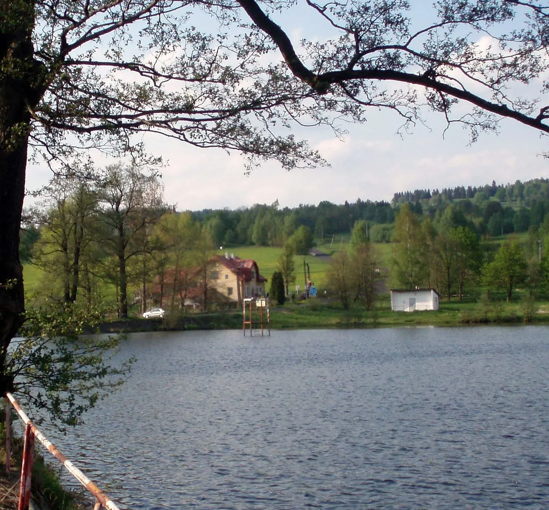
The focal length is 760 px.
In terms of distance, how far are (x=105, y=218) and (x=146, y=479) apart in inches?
1454

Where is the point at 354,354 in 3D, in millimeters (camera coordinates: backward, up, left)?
(-37922, -5009, -4046)

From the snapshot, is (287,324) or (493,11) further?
(287,324)

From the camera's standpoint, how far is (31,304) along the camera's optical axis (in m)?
9.56

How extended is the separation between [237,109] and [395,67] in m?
1.63

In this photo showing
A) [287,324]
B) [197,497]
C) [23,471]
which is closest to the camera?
[23,471]

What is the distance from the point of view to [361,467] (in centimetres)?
1350

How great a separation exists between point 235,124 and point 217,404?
14.9m

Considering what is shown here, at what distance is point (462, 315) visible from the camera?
64.1 m

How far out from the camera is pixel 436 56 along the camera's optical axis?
23.3 feet

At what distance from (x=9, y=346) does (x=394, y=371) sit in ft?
70.9

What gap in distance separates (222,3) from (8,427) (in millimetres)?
5293

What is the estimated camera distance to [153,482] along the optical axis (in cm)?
1262

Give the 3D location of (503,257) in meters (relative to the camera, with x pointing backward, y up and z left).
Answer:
(-76.11, -0.26, -23.26)

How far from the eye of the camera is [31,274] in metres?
55.2

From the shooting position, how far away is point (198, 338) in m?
53.3

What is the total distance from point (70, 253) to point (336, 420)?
29.1 metres

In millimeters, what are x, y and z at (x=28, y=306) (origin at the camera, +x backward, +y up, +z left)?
(-8833, -605, 2864)

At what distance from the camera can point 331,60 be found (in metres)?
7.37

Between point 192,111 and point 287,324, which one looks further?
point 287,324

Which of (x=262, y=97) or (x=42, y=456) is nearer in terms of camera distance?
(x=262, y=97)

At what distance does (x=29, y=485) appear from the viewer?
6599 mm

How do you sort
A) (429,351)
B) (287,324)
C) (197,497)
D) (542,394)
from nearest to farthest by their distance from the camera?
(197,497)
(542,394)
(429,351)
(287,324)
